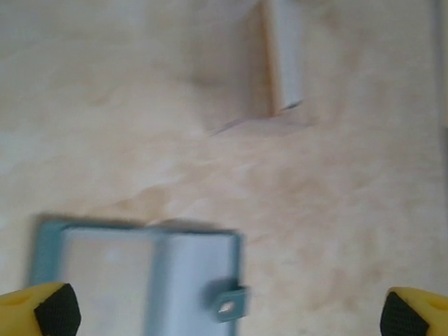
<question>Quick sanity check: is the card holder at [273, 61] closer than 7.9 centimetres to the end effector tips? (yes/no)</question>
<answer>no</answer>
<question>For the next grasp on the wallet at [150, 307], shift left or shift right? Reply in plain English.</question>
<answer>For alignment with the wallet at [150, 307], the direction of travel is left.</answer>
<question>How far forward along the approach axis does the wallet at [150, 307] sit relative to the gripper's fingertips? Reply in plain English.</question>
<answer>Projected onto the approach axis, the distance from the fingertips to the wallet at [150, 307] comes to 10.6 centimetres.</answer>
